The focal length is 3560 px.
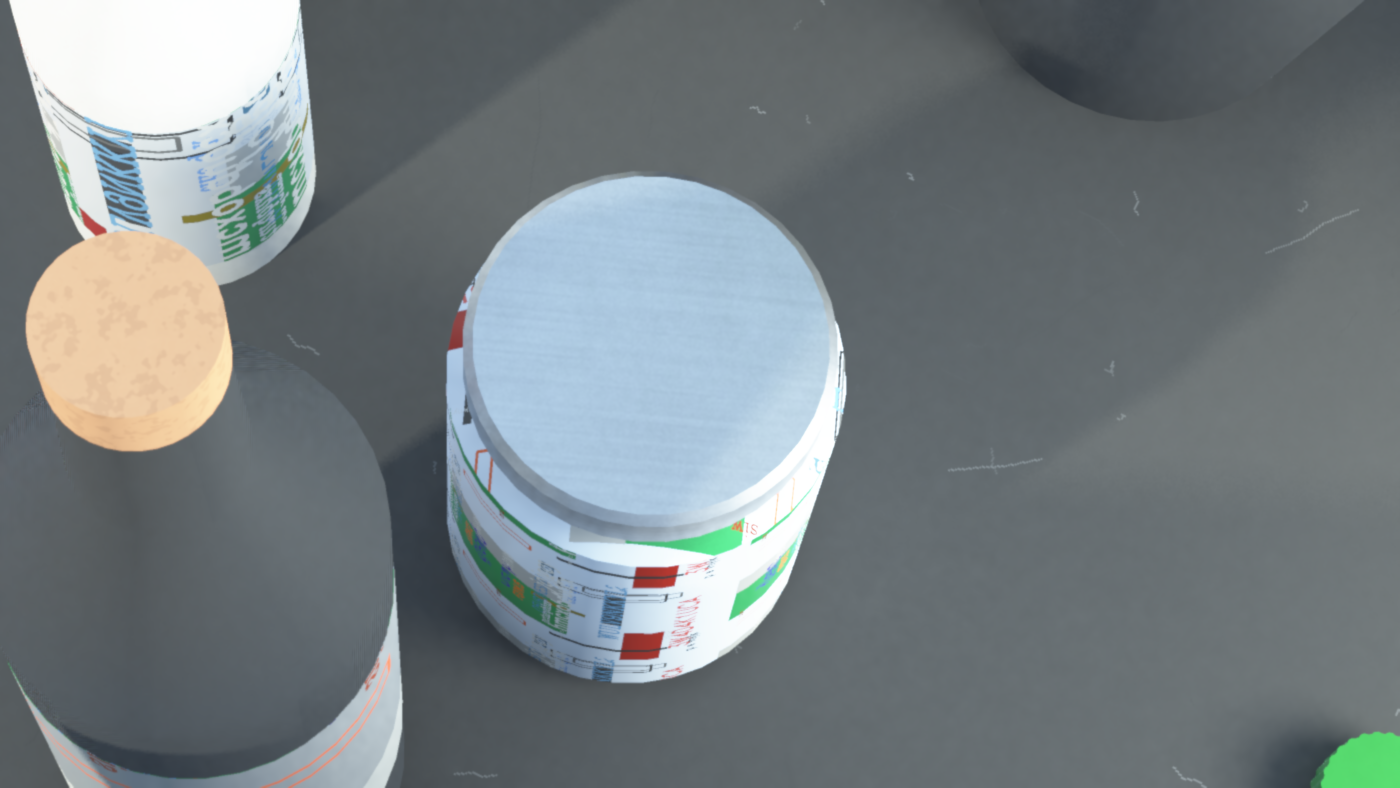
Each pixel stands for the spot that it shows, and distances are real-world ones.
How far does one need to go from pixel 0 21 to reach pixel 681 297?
235mm

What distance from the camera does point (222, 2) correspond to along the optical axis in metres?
0.740

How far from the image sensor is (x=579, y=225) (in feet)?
2.408

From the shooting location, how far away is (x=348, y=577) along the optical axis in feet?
2.085

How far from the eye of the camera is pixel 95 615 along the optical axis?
2.013 feet

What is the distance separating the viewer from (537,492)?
720 mm

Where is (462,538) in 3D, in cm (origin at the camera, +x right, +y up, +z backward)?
(-5.3, -3.3, -80.1)

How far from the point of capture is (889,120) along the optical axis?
88.5 cm

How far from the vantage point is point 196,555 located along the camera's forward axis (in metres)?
0.600

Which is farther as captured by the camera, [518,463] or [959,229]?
[959,229]

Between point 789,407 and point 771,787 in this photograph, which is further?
point 771,787

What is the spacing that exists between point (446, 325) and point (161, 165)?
10.2 centimetres

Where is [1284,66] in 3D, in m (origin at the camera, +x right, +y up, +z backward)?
(0.144, 0.081, -0.878)

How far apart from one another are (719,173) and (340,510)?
26.6 cm

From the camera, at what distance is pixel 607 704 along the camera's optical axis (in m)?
0.834

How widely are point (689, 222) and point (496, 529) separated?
7.9cm

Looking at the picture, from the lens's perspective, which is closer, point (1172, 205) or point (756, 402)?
point (756, 402)
